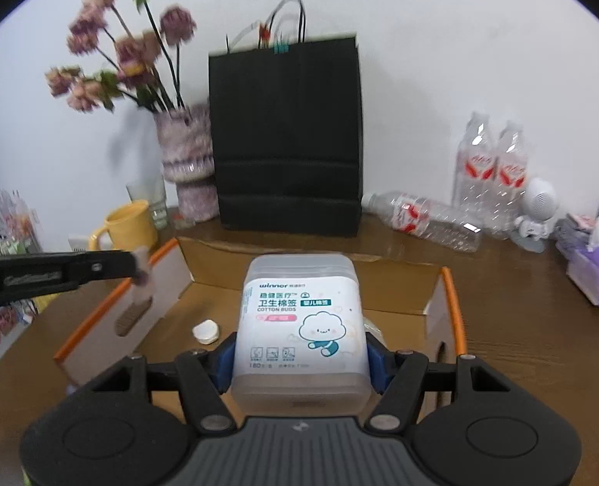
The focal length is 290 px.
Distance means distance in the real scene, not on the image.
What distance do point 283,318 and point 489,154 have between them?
471mm

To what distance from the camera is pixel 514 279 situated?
34.8cm

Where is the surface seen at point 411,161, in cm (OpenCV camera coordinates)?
(20.9, -15.8, 50.1)

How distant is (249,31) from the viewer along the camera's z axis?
41.4cm

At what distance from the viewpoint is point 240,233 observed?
524 mm

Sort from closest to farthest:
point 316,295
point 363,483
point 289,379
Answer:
point 363,483 < point 289,379 < point 316,295

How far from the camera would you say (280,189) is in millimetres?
479

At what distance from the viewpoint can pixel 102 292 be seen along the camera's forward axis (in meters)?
0.385

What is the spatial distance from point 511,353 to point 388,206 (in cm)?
31.3

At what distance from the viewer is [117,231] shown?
44.8 centimetres

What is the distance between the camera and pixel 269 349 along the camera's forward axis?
112 millimetres

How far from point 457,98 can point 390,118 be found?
13.4 centimetres

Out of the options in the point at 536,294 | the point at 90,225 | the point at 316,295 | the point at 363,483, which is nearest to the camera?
the point at 363,483

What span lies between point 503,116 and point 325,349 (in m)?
0.537

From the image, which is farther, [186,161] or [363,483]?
[186,161]

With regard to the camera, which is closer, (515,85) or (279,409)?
(279,409)

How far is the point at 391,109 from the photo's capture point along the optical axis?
18.29 inches

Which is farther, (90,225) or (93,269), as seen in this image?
(90,225)

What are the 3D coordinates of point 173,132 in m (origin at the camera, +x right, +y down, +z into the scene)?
(-0.234, -0.210, 0.473)

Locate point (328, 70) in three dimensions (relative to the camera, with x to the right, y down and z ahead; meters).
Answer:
(0.040, -0.254, 0.365)

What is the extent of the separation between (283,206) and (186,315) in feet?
0.806

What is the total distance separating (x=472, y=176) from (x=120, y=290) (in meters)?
0.545

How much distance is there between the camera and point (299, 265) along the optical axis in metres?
0.147
